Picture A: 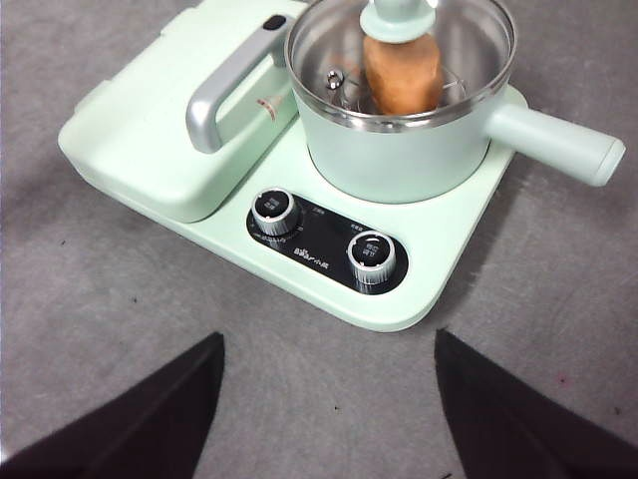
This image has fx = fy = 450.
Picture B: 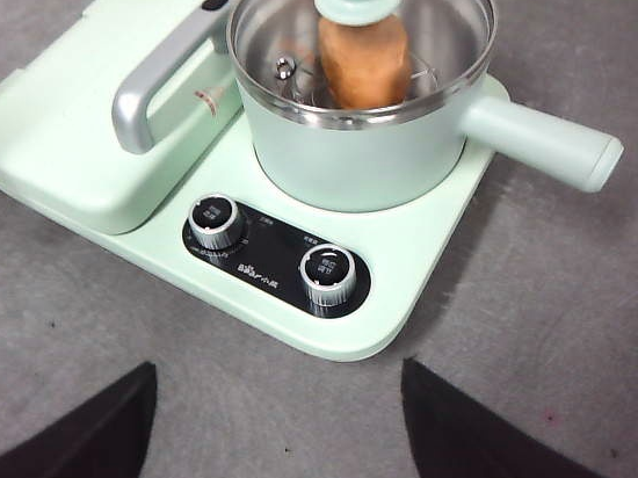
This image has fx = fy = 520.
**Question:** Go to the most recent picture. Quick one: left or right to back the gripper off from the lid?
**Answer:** left

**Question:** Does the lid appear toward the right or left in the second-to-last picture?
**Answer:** right

